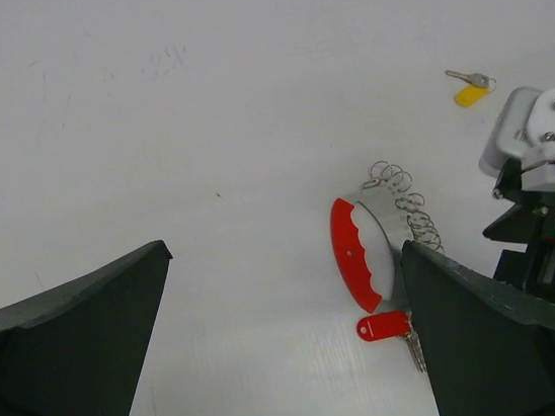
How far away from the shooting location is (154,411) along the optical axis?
1.093 feet

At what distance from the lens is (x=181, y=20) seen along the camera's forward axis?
0.508 m

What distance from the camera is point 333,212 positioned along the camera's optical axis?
0.404m

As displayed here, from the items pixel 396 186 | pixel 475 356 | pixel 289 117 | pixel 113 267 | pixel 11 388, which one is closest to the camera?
pixel 11 388

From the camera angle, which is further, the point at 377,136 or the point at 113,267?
the point at 377,136

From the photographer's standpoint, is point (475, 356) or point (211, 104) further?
point (211, 104)

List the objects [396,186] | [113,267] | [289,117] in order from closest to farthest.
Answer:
[113,267] < [396,186] < [289,117]

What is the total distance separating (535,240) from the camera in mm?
200

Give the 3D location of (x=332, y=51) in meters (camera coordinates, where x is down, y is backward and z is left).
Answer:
(-0.197, -0.493, -0.069)

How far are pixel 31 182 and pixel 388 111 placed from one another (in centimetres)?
39.5

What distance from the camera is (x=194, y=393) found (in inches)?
13.34

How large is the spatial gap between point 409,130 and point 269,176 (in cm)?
17.0

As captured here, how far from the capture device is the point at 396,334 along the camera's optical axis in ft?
1.165

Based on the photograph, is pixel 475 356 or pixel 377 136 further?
pixel 377 136

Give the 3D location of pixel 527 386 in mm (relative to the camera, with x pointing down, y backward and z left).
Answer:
(33, -72, -46)

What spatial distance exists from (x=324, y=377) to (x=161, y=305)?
160mm

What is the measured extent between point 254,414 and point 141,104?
343 millimetres

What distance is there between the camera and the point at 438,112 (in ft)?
1.504

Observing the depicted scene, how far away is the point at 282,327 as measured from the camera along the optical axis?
0.361 metres

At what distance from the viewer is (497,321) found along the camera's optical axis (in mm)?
82

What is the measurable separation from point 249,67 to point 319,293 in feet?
0.924

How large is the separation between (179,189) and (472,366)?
35.7cm

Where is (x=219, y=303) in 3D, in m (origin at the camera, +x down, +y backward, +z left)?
(0.087, -0.369, 0.053)
